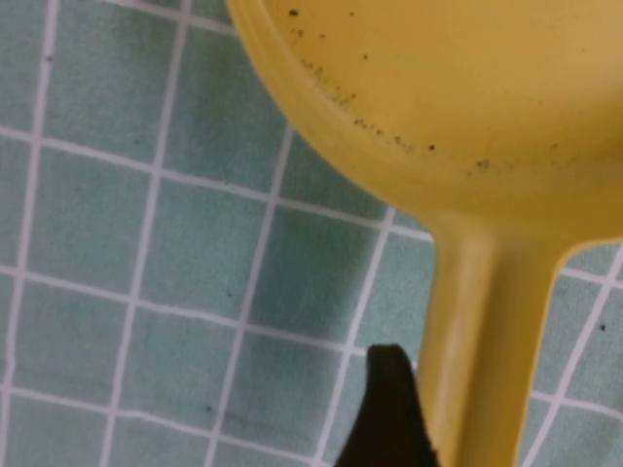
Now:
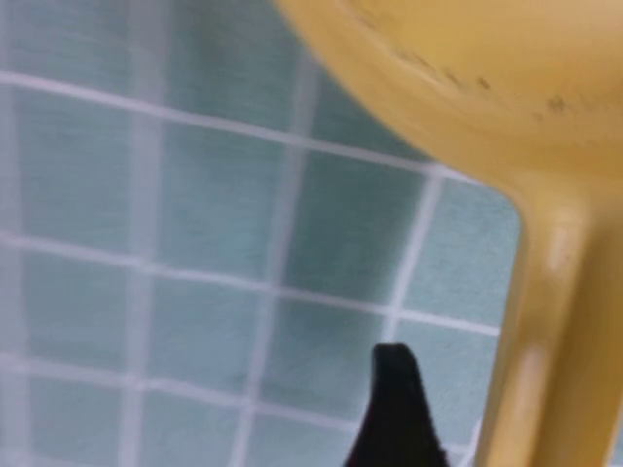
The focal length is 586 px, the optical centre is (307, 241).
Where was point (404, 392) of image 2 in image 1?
on the gripper
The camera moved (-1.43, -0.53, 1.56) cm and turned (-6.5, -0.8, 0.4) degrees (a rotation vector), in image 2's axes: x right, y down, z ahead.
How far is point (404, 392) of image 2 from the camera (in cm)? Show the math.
Same point in image 1: it moves with the camera, so can't triangulate
Depth by eye ≈ 9.2 cm
